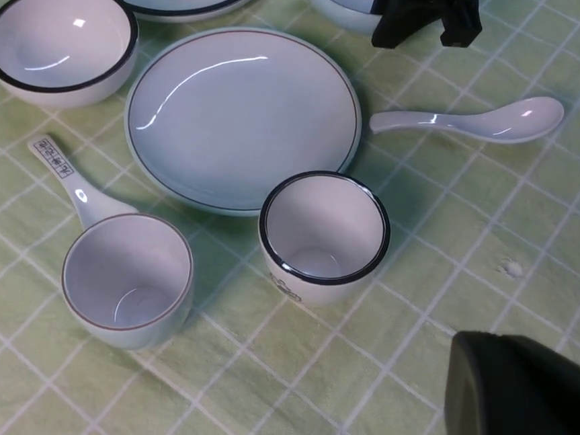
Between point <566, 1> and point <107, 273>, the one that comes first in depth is point <107, 273>.
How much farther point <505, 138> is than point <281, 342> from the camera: 3.6 inches.
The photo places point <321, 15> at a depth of 21.8 inches.
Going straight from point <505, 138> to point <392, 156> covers 3.6 inches.
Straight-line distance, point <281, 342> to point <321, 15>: 12.2 inches.
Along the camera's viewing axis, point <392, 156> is 18.9 inches out.
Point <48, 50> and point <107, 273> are 8.3 inches apart.
